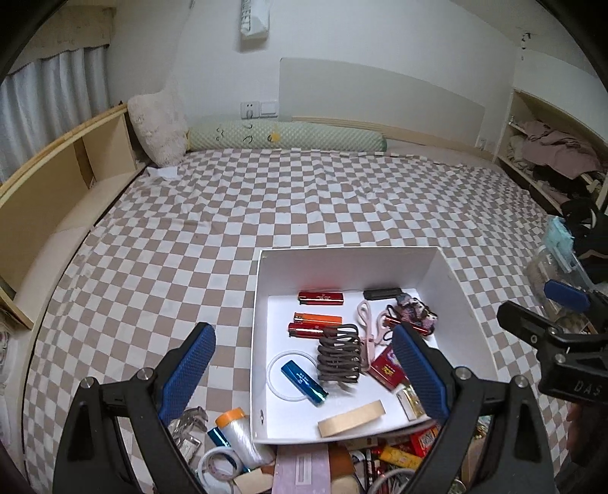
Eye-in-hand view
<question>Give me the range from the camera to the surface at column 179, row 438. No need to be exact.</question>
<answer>It's roughly 21 cm from the lens.</answer>
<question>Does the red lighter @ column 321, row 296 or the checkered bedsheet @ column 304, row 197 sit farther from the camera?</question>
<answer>The checkered bedsheet, by depth.</answer>
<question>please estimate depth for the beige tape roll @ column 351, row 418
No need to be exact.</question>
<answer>I'd say 24 cm.</answer>
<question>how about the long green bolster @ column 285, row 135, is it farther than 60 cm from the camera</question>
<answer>yes</answer>
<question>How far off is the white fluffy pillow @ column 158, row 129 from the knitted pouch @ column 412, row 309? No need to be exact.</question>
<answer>roughly 94 cm</answer>
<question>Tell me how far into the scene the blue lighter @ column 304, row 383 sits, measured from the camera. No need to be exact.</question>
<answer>About 30 cm.</answer>
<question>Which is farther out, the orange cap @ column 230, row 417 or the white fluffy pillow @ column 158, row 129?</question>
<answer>The white fluffy pillow, I'd say.</answer>
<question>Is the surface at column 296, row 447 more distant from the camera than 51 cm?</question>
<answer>no</answer>
